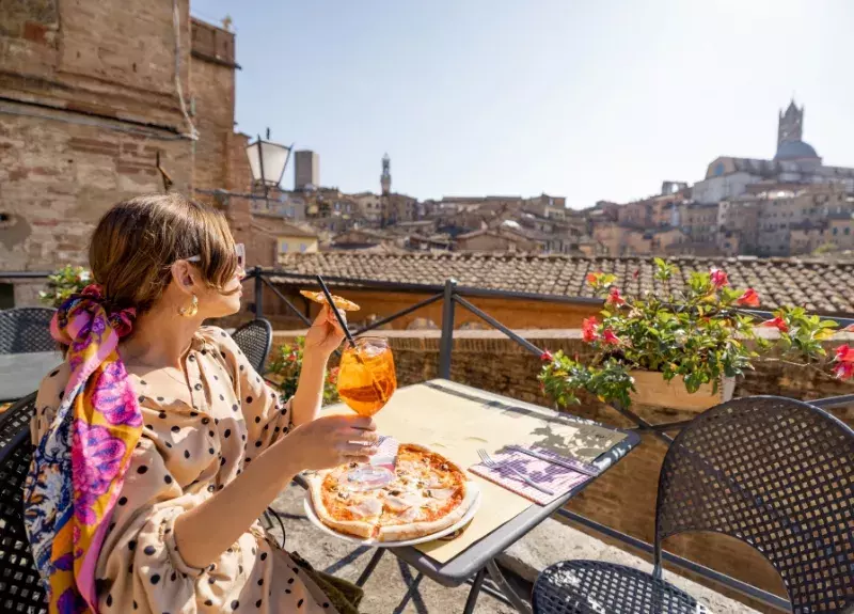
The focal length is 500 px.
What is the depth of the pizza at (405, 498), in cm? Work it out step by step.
Edges: (319, 521), (464, 472)
Actual span: about 35.5 cm
Apparent span = sqrt((464 - 319)^2 + (521 - 472)^2) = 153 px
Depth = focal length * actual span / apparent span = 500 * 35.5 / 153 = 116.0 cm
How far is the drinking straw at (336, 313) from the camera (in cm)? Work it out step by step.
Edges: (317, 274), (354, 346)
Actual span: about 20.0 cm
Apparent span = sqrt((354 - 317)^2 + (346 - 274)^2) = 81 px
Depth = focal length * actual span / apparent span = 500 * 20.0 / 81 = 123.5 cm
